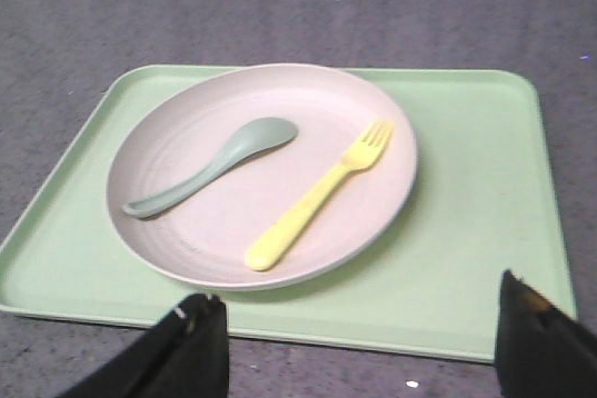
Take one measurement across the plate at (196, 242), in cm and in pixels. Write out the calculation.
Real size ≈ 21.7 cm
Opposite edges: (111, 217), (414, 137)
Size in pixels = √((414 − 111)² + (217 − 137)²) = 313 px
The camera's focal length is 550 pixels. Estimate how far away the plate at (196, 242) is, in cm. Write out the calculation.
Depth = focal length × real size ÷ size in pixels = 550 × 21.7 ÷ 313 = 38.1 cm
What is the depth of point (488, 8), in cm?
57.7
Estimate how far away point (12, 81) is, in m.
0.557
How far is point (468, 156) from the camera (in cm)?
42.2
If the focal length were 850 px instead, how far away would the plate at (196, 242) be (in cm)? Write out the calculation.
Depth = focal length × real size ÷ size in pixels = 850 × 21.7 ÷ 313 = 58.9 cm
